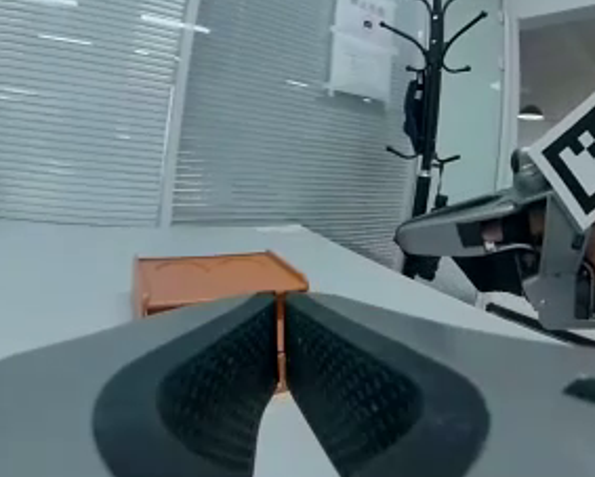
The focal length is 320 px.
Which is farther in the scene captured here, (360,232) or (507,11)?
(507,11)

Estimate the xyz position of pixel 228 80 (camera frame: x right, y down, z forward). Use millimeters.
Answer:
(-219, -484, 887)

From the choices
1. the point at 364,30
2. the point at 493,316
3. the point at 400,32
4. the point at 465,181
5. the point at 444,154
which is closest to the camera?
the point at 493,316

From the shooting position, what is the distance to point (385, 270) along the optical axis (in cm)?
80.8

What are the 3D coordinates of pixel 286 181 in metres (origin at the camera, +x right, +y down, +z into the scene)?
(-0.037, -0.197, 1.108)

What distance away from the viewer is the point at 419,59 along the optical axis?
1271 mm

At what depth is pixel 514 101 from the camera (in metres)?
1.858

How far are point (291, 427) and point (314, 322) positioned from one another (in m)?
0.285

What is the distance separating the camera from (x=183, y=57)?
0.781 meters

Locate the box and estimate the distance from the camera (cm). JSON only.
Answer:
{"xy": [221, 280], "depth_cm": 49.0}

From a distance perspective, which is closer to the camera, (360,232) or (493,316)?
(493,316)

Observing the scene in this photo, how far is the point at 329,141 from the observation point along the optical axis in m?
1.150

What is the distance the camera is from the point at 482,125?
5.795 feet

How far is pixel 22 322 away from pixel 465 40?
217.8 cm

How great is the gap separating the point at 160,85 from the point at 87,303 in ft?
2.084

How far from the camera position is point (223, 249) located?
83.9 cm

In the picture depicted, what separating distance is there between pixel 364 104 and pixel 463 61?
90.0 centimetres

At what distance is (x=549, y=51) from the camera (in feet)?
7.826
